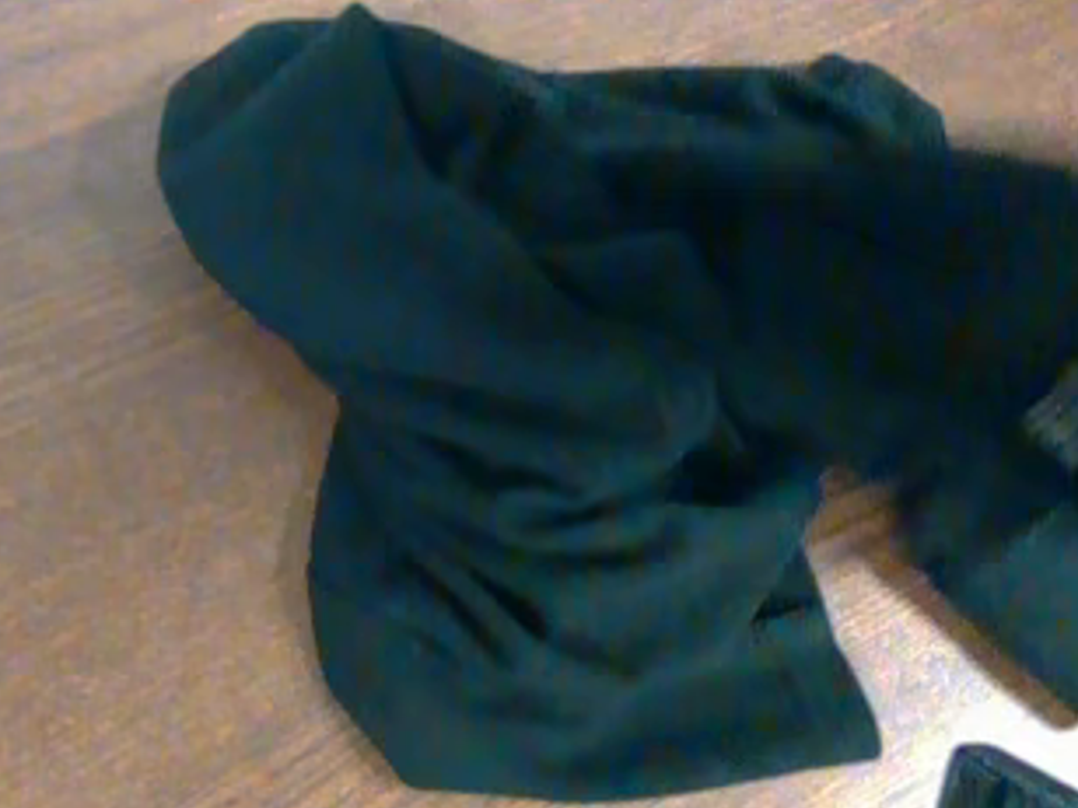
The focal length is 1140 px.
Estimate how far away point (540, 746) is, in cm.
32.6
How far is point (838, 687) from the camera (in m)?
0.339
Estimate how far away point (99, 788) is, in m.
0.327
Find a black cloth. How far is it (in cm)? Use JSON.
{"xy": [659, 285], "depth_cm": 33.0}
